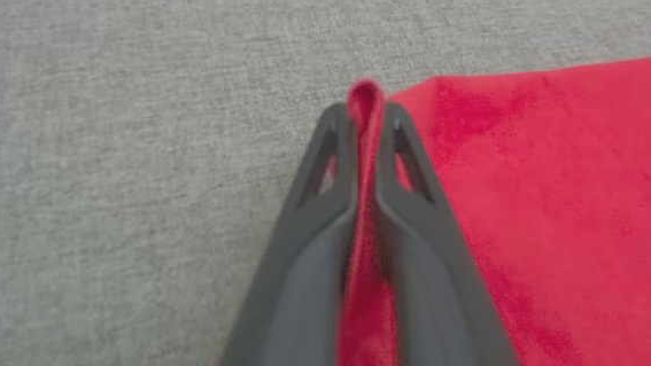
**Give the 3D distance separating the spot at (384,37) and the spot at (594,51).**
About 66 millimeters apart.

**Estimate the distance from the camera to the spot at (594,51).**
Depth: 163 millimeters.

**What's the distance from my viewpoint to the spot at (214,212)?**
Roughly 131 millimeters from the viewpoint.

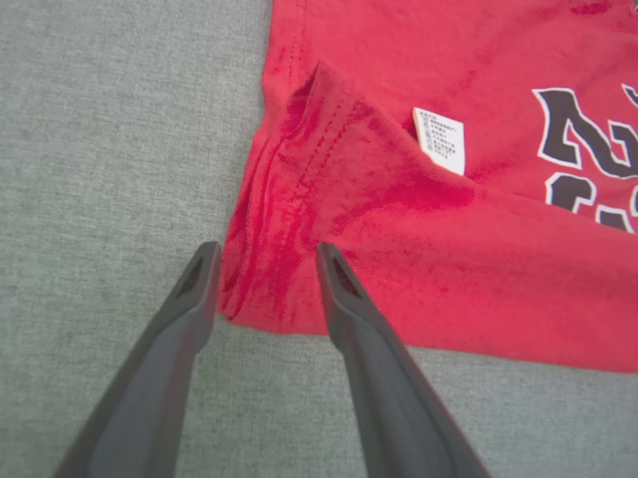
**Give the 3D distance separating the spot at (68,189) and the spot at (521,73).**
About 229 millimeters apart.

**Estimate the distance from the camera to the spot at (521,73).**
Depth: 186 millimeters.

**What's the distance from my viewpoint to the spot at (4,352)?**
Roughly 96 millimeters from the viewpoint.

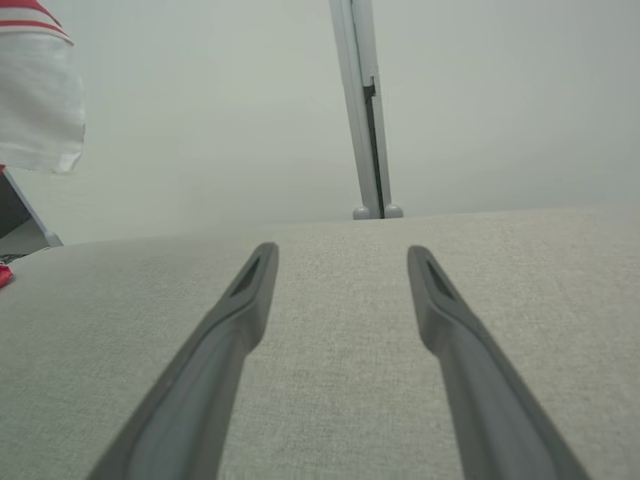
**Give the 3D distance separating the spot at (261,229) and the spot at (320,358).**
About 264 millimeters apart.

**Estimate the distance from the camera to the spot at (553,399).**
Depth: 173 millimeters.

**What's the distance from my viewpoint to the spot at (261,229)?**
Roughly 463 millimeters from the viewpoint.

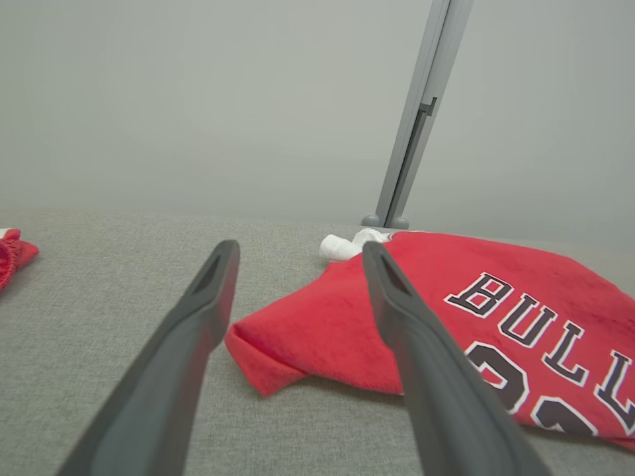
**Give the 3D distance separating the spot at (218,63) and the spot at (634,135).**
About 855 millimeters apart.

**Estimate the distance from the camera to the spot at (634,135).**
Depth: 664 millimeters.

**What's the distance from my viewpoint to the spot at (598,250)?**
Roughly 476 millimeters from the viewpoint.

